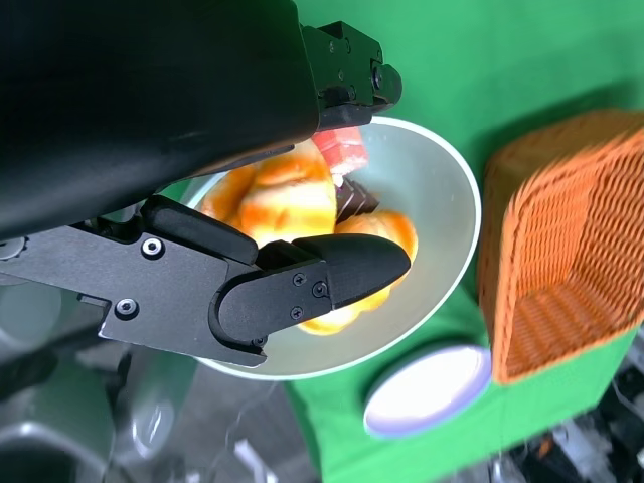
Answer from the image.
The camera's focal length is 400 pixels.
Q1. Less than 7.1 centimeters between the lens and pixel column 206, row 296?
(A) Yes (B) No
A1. B

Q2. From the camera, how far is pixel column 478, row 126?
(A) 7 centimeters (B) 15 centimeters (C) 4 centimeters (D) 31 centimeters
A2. D

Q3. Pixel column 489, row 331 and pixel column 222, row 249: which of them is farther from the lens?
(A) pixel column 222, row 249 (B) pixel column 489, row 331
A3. B

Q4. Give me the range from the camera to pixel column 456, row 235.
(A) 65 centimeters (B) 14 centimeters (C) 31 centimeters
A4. C

